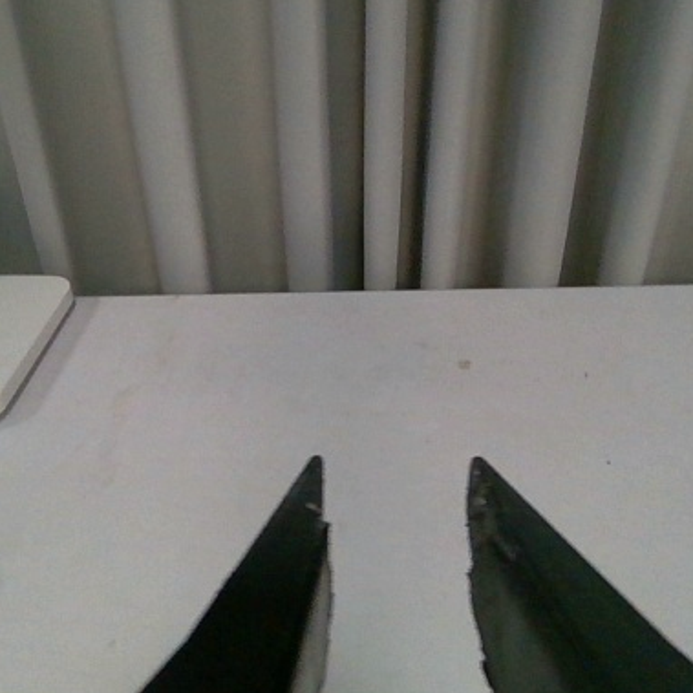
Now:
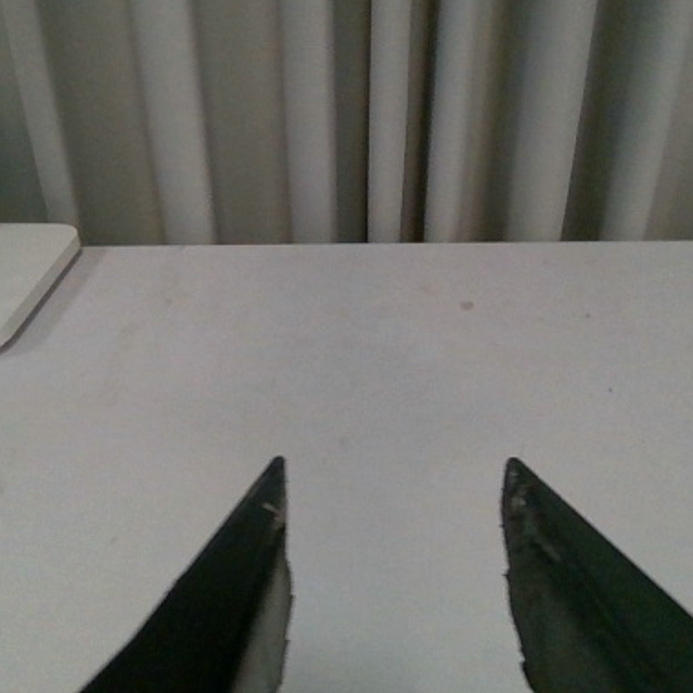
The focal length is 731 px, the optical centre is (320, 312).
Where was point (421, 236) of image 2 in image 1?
[418, 285]
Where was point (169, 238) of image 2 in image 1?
[163, 289]
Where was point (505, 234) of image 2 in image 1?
[502, 283]
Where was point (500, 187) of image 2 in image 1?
[497, 231]
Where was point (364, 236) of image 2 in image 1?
[361, 285]
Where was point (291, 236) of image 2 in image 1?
[287, 285]
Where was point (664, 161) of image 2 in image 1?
[663, 207]
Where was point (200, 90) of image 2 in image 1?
[192, 140]
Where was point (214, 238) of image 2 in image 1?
[209, 288]
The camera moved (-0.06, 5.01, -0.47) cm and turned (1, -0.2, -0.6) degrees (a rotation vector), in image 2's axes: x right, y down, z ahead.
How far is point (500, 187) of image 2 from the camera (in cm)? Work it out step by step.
Match in image 1: (497, 231)
Lens distortion: small
With the camera's turn undone = (497, 231) rotated by (-1, 0.2, 0.6) degrees = (500, 246)
Parallax in y = 246 - 187 = 59 px
Pixels from centre = 246 - 312 = -66 px
Depth = (focal length · move down - pixels from centre · move ahead) / parallax = (731 · 5.01 - (-66) · (-0.47)) / 59 = (3662.31 - 31.02) / 59 = 3631.29 / 59 = 61.5 cm
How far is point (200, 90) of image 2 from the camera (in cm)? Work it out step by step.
Match in image 1: (192, 140)
Lens distortion: small
With the camera's turn undone = (192, 140) rotated by (-1, 0.2, 0.6) degrees = (197, 152)
Parallax in y = 152 - 90 = 62 px
Pixels from centre = 152 - 312 = -160 px
Depth = (focal length · move down - pixels from centre · move ahead) / parallax = (731 · 5.01 - (-160) · (-0.47)) / 62 = (3662.31 - 75.2) / 62 = 3587.11 / 62 = 57.9 cm
